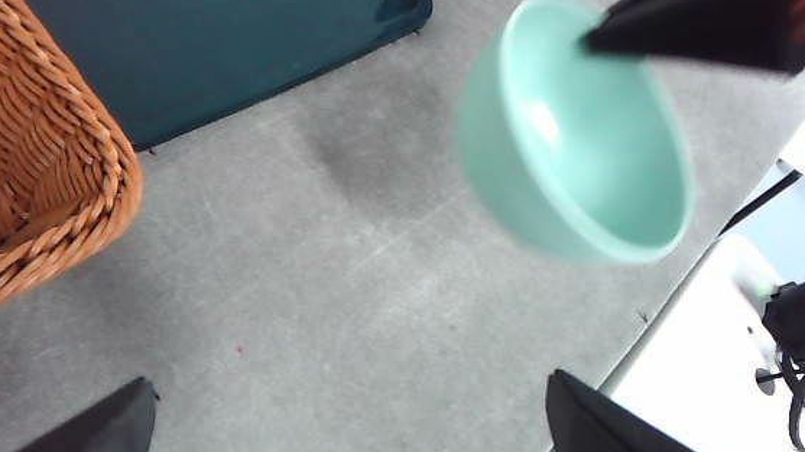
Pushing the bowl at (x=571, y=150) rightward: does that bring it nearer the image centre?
no

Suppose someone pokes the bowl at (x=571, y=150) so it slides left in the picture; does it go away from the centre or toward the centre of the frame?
toward the centre

